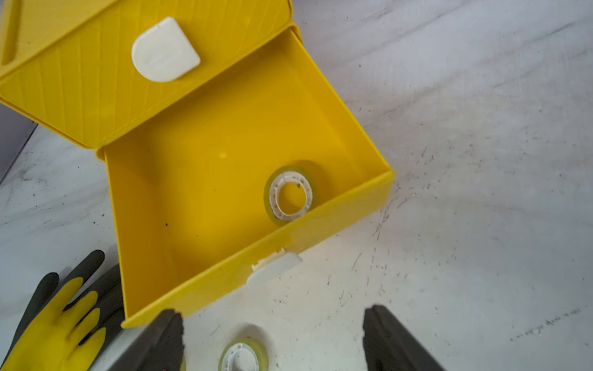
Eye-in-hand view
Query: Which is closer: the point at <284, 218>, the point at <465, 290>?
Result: The point at <284, 218>
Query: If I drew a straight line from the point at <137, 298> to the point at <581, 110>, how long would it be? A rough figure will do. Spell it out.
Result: Forty-one centimetres
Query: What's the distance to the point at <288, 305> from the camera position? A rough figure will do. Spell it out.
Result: Twenty-eight centimetres
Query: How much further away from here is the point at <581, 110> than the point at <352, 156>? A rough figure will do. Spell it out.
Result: Six centimetres
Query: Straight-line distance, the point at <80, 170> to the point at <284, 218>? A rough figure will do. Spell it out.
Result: Thirty-nine centimetres
